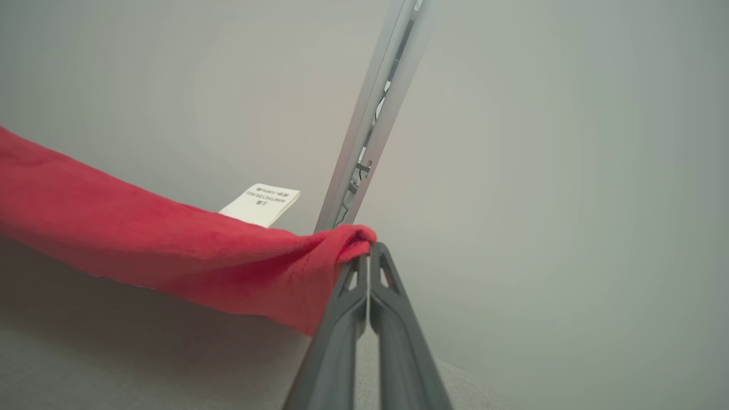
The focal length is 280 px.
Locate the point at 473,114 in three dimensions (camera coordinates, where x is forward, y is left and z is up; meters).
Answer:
(0.442, -0.174, 0.179)

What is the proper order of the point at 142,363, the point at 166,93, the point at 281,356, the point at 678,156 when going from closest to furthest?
the point at 142,363, the point at 281,356, the point at 678,156, the point at 166,93

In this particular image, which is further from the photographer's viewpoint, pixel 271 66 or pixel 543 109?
pixel 271 66

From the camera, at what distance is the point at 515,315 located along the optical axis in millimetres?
520

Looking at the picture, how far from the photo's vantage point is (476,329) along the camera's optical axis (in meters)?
0.55

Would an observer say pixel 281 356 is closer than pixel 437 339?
Yes

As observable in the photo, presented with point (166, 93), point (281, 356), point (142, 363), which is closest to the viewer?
point (142, 363)

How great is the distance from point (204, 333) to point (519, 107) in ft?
1.63

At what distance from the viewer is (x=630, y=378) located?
496mm

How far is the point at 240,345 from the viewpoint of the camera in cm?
23.9

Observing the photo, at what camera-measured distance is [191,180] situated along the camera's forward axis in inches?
23.33

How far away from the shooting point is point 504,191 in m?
0.46

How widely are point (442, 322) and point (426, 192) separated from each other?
266 mm

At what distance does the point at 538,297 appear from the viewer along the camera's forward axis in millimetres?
498

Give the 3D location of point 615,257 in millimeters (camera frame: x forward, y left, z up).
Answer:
(446, -412, -50)

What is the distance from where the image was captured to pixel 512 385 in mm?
566

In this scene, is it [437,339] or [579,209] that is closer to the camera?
[579,209]

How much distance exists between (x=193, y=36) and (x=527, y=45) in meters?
0.56

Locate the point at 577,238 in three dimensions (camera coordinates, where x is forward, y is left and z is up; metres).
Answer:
(0.453, -0.350, -0.018)

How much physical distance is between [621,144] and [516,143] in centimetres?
14.5

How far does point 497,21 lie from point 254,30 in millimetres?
393

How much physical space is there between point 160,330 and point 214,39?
1.683ft

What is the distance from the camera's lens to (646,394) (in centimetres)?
49.5
